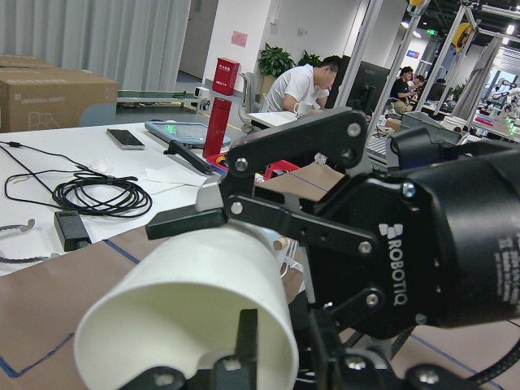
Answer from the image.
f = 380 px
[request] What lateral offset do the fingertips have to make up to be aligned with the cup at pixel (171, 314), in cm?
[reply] left 5.6 cm
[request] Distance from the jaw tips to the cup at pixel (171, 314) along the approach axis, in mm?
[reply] about 19 mm
